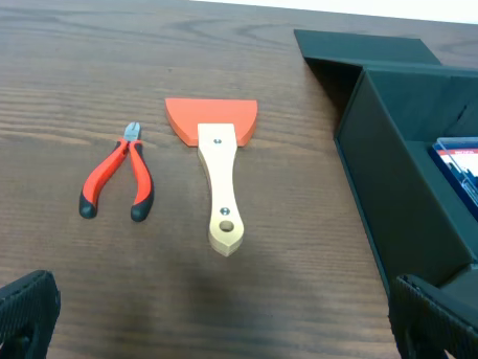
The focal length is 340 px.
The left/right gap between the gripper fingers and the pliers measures 8.5 centimetres left.
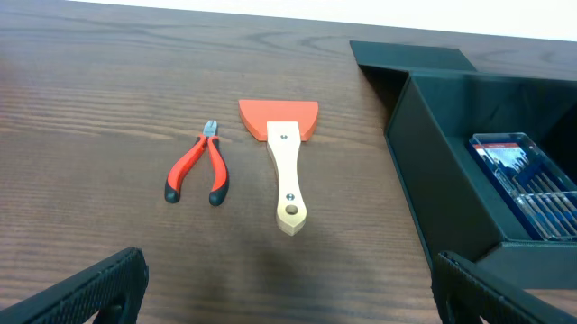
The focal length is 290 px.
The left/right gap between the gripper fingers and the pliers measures 8.5 centimetres left.
